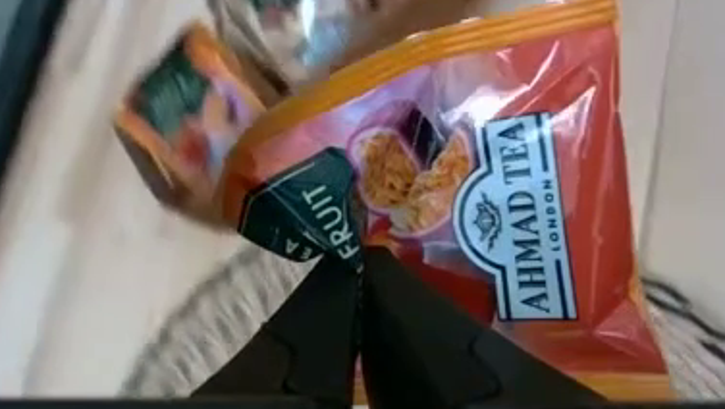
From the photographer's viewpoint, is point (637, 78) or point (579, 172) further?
point (637, 78)

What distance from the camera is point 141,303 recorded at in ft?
1.278

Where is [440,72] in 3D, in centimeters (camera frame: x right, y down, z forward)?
(1.3, -2.2, 10.5)

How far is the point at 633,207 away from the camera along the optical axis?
294 millimetres

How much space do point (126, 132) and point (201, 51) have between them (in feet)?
0.199

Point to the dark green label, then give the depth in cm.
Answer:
(309, 228), 10.4 cm

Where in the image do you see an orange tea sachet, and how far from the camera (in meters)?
(473,207), 0.104 meters

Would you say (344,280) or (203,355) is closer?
(344,280)

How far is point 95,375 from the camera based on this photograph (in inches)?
15.35

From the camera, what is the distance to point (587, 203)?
4.04 inches

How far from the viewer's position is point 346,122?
0.347 feet

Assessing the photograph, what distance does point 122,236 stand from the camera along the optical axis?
410 mm

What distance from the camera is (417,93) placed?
0.105 metres

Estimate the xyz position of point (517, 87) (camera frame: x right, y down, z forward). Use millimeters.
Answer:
(25, -19, 104)

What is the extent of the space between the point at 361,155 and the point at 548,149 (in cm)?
3.0

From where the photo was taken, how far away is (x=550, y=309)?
103mm

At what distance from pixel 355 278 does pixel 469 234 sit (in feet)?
0.070

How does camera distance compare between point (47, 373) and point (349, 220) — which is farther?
point (47, 373)

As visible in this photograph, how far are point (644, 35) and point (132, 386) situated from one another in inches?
13.54
